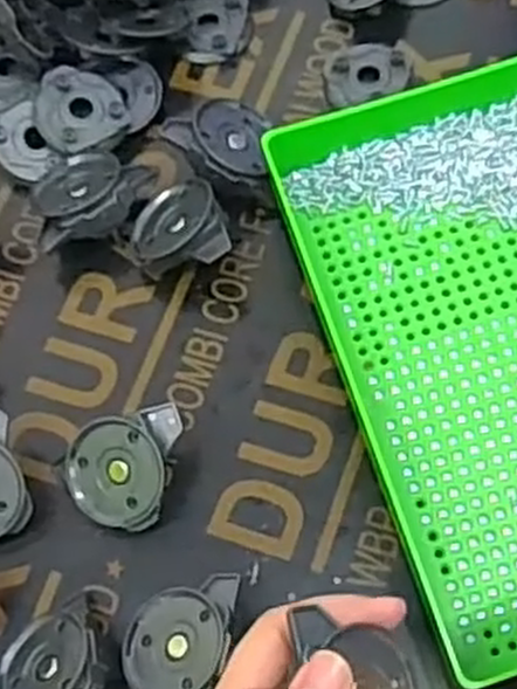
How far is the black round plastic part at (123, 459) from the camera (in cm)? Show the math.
Endpoints: (140, 410), (140, 532)
Real size ≈ 4.9 cm
Size in the image = 532 - 410 = 122 px
Focal length ≈ 940 px
Distance from the camera = focal length × real size / size in the image = 940 × 4.9 / 122 = 37.8 cm
